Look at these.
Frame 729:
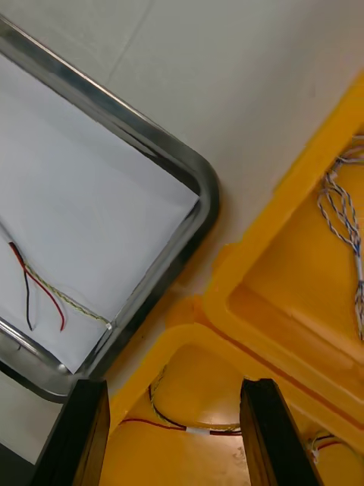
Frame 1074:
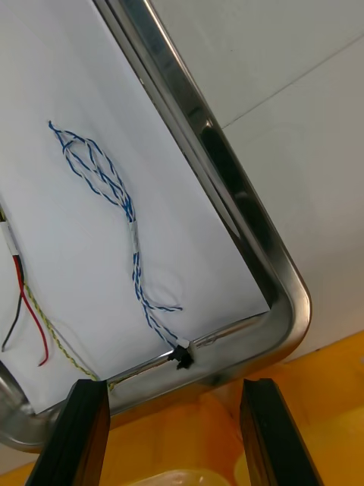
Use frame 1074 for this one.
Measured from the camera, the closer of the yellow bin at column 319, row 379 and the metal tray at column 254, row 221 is the metal tray.
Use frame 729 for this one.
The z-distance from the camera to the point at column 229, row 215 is 25.1 cm.
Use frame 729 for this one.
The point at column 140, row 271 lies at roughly 26.6 cm from the camera.
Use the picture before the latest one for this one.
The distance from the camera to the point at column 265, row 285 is 25.9 cm.
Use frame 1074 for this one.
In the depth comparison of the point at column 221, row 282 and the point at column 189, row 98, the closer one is the point at column 189, row 98.
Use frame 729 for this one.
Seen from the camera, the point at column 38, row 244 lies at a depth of 27.1 cm.
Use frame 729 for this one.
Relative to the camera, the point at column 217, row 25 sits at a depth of 22.1 cm.
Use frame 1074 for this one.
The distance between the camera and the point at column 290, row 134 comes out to 17.0 cm.
